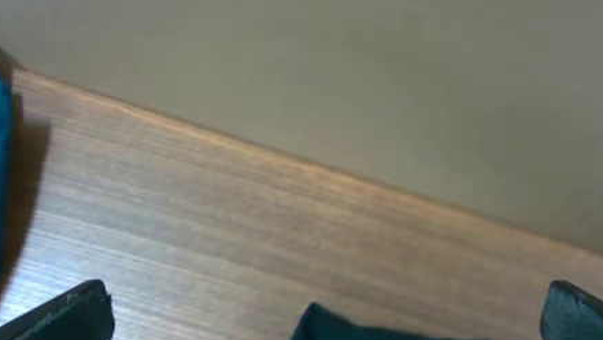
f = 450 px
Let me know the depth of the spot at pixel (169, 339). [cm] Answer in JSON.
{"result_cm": 28.2}

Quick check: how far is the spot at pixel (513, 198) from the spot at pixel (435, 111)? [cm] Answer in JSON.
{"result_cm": 10.3}

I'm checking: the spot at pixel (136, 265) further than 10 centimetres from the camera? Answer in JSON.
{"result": true}

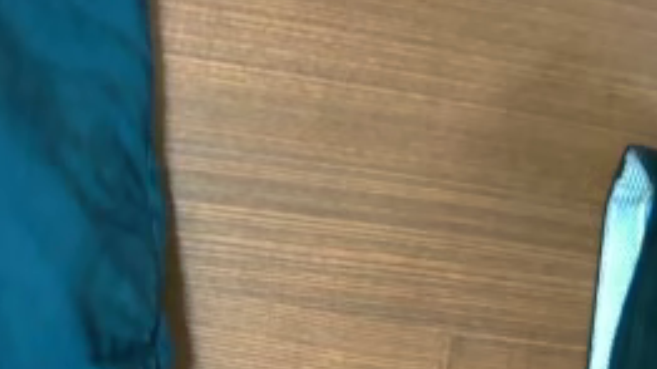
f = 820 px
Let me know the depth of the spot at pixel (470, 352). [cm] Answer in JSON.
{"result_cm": 35.7}

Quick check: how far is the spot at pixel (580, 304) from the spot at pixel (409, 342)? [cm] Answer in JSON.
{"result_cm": 8.3}

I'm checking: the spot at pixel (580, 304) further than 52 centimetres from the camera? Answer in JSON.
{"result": false}

